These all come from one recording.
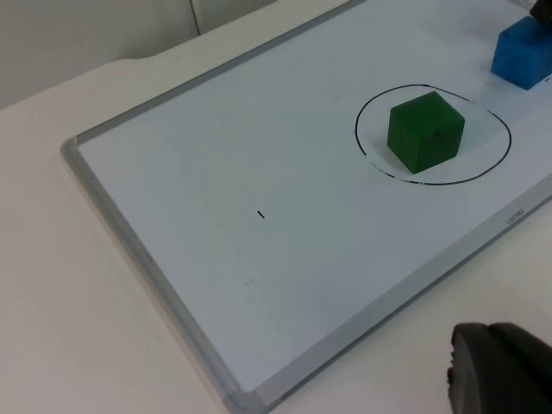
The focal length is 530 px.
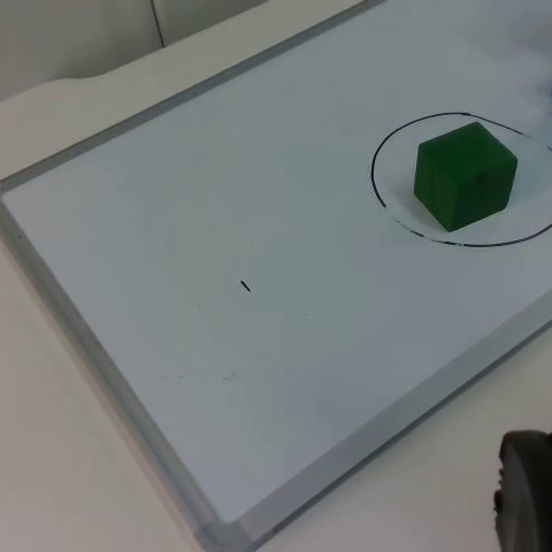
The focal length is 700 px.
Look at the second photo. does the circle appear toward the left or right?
right
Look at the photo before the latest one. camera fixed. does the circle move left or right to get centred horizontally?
left
